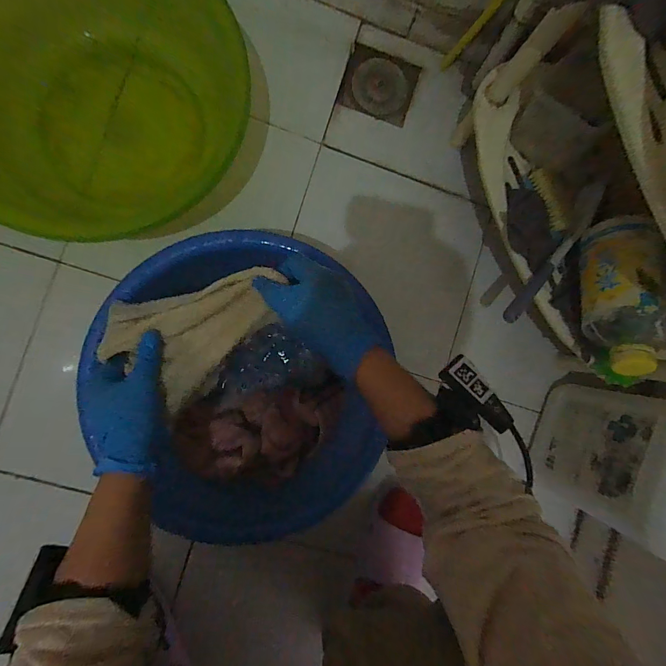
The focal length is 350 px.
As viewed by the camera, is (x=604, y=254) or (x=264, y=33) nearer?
(x=604, y=254)

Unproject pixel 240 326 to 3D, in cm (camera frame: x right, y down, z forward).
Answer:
(-9.5, -0.6, 36.0)

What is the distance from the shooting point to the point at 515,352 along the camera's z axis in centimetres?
60.4

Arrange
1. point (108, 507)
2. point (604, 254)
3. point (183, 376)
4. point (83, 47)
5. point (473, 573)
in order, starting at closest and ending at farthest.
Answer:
1. point (473, 573)
2. point (108, 507)
3. point (183, 376)
4. point (604, 254)
5. point (83, 47)

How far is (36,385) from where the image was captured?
0.524m

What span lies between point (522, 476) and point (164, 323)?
0.579m

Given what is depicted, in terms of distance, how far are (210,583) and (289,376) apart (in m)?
0.335

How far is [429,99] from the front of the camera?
57.2 centimetres

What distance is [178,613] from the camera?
0.507 meters

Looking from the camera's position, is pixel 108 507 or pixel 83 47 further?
pixel 83 47

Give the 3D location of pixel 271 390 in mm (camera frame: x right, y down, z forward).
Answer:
(-87, 81, 497)

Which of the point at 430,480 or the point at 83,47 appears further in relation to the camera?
the point at 83,47

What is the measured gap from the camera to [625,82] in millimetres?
287

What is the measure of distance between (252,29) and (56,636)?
73.5 cm

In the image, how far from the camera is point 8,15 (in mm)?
458

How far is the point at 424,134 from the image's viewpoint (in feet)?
1.881

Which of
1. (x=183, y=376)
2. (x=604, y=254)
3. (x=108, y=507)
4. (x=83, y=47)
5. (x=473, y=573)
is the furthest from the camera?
(x=83, y=47)

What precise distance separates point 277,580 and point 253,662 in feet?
0.318

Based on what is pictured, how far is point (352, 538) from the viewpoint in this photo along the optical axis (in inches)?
21.06

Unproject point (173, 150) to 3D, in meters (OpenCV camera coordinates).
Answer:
(-0.247, -0.282, 0.547)

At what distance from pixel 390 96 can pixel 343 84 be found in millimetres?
78

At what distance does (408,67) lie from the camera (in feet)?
1.870

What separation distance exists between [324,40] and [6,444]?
0.767 m
